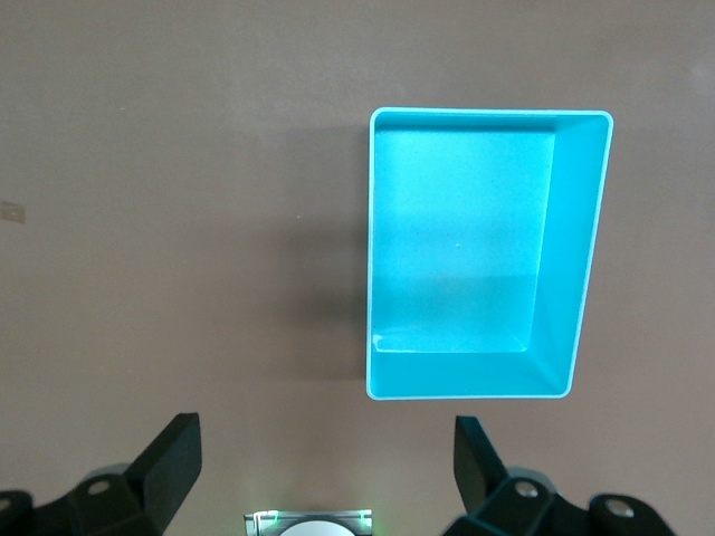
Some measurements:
Query: How far does the surface at (491, 392) lie from the point of view of this shot?
A) 106.9cm B) 50.7cm
Result: B
Query: dist the surface at (491, 392) to the surface at (330, 24)?
A) 28.6cm B) 46.2cm
Result: B
Query: Give me the range from the camera to the surface at (279, 207).
A) 53.7cm B) 132.2cm C) 84.3cm
Result: A
Query: If you measured straight from the surface at (182, 53) to the surface at (359, 37) with a ruler, what would you get?
A) 20.1cm B) 42.4cm C) 29.2cm
Result: A
